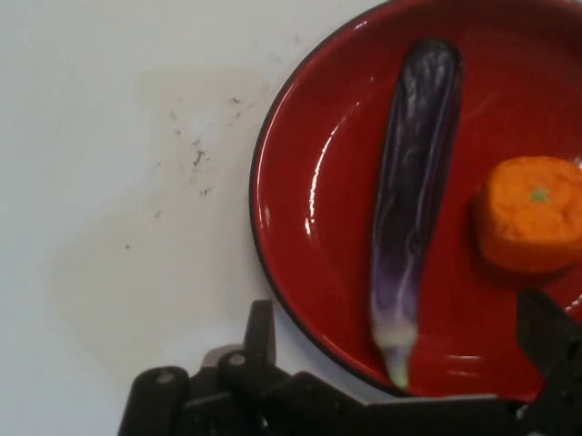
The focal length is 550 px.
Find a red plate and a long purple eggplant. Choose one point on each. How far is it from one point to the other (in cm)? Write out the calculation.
Red plate: at (309, 182), depth ≈ 35.1 cm
Long purple eggplant: at (414, 191), depth ≈ 30.3 cm
Offset across the image ≈ 5.7 cm
Depth offset = 35.1 - 30.3 = 4.8 cm
Total distance = √(offset across the image² + depth offset²) = √(5.7² + 4.8²) = 7.5 cm
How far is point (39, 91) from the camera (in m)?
0.43
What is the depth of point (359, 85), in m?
0.36
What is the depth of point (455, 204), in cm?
32.9
